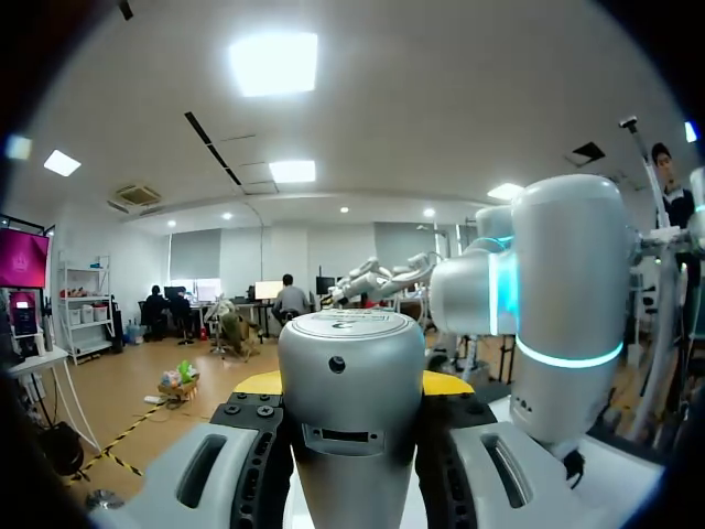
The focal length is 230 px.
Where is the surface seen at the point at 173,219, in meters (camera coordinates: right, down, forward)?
(-3.637, -1.051, 3.445)

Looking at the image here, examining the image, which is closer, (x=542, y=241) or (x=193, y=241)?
(x=542, y=241)

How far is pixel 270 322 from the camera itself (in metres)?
4.446

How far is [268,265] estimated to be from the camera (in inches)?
180.81

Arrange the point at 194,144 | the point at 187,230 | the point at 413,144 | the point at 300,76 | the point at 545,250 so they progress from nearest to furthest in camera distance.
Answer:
the point at 545,250 < the point at 300,76 < the point at 194,144 < the point at 413,144 < the point at 187,230

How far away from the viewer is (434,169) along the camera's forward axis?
2.954 meters

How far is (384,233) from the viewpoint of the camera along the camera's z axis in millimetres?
5098

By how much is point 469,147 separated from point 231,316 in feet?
12.773

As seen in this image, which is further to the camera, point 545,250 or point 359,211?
point 359,211

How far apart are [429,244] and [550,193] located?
18.125 ft

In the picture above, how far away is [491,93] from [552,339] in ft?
7.298

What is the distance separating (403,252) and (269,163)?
350.6cm

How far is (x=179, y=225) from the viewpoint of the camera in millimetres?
3818

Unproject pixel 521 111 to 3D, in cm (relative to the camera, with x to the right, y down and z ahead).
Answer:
(155.9, -154.1, 140.1)

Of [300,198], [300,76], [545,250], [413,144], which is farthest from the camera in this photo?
[300,198]

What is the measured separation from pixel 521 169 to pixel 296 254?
4.422 m

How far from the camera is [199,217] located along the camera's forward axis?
12.117ft

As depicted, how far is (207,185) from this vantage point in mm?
2774

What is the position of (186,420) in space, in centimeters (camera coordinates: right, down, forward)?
(-143.2, 123.0, 125.1)

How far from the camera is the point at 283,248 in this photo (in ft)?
15.335

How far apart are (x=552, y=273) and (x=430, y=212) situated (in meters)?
4.875

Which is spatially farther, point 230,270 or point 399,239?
point 399,239

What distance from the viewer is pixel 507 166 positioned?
2.589m
